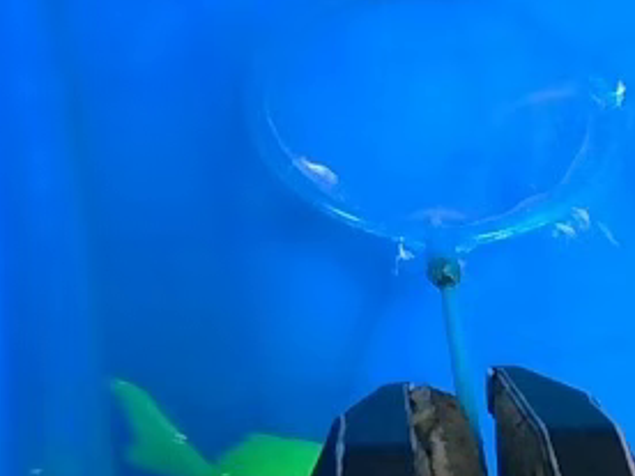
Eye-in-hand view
Of the point at [403, 40] and the point at [320, 346], which is a longer way from the camera? -> the point at [403, 40]
How far away from the viewer does the point at [346, 198] sit? -> 0.170 m
How do the point at [514, 401] and the point at [587, 228] compare, which is closer to the camera? -> the point at [514, 401]
Any idea how far the point at [247, 311] is from the point at [346, 198]? -> 0.029 m
